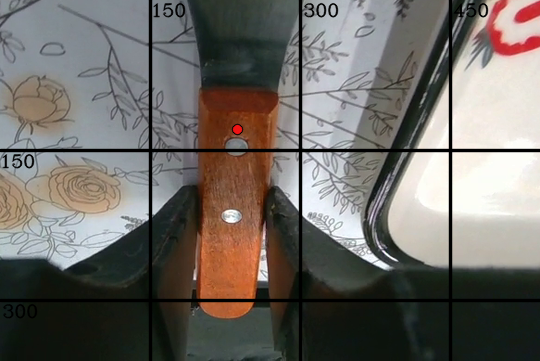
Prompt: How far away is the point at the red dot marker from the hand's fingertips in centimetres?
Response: Around 4.3 cm, I'd say.

